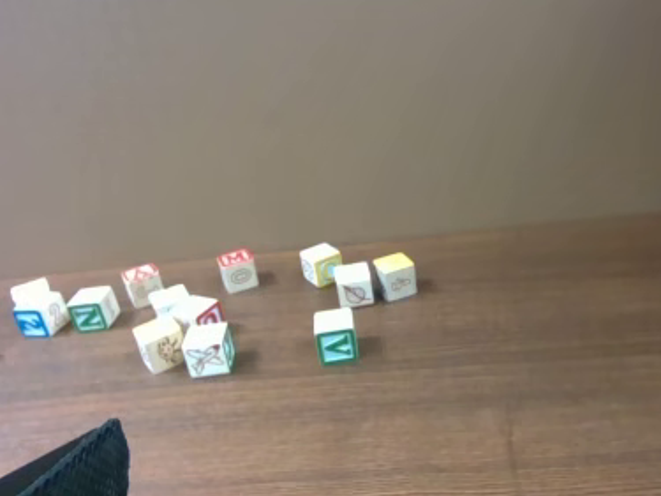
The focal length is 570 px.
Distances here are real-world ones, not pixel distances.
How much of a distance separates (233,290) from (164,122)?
0.612 ft

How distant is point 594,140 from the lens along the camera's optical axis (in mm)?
576

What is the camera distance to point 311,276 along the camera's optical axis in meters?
0.570

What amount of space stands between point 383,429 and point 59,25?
48.5 centimetres

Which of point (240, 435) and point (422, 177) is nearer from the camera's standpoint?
point (240, 435)

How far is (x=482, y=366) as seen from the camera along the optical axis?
0.410m

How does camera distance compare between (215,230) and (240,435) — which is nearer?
(240,435)

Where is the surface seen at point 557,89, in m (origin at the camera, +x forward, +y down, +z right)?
(0.558, -0.162, 0.232)

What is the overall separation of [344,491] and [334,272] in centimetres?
22.2

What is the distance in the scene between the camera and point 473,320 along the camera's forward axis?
46.7cm

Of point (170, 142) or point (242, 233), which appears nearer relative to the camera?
point (170, 142)

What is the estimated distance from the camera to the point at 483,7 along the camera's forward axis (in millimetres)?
532

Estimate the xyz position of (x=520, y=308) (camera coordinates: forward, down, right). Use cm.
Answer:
(47.2, 5.1, 16.3)

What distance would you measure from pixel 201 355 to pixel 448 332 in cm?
19.3

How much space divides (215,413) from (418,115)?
34.8 centimetres

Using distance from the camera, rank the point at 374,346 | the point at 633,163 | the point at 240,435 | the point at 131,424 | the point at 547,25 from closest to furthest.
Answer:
the point at 240,435
the point at 131,424
the point at 374,346
the point at 547,25
the point at 633,163

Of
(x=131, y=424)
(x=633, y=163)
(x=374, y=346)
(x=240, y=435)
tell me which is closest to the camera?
(x=240, y=435)

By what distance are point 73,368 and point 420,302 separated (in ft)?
0.970

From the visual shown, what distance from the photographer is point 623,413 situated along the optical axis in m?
0.342

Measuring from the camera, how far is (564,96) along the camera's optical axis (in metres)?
0.560

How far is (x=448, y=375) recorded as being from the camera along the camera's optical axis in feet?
1.338

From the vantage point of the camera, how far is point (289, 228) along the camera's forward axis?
0.650 metres

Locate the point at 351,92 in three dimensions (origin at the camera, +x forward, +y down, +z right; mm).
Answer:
(579, -156, 23)
